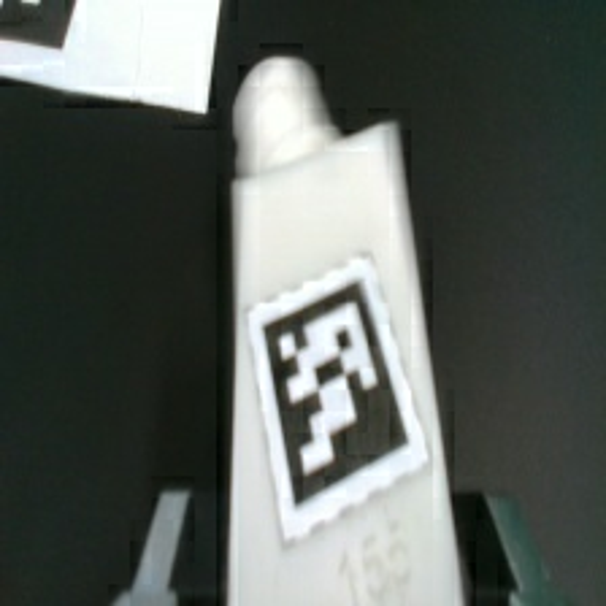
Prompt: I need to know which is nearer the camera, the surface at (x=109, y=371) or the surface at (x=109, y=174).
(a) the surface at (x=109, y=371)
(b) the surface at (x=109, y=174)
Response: (a) the surface at (x=109, y=371)

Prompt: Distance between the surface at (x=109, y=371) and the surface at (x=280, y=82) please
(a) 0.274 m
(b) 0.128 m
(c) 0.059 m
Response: (c) 0.059 m

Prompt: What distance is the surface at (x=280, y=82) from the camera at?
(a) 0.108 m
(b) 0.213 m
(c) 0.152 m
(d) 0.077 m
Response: (a) 0.108 m

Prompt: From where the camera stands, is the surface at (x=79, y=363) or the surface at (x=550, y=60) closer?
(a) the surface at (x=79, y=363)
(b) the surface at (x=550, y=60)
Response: (a) the surface at (x=79, y=363)

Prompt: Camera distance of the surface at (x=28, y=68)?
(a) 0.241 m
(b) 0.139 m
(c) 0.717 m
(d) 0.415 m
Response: (b) 0.139 m

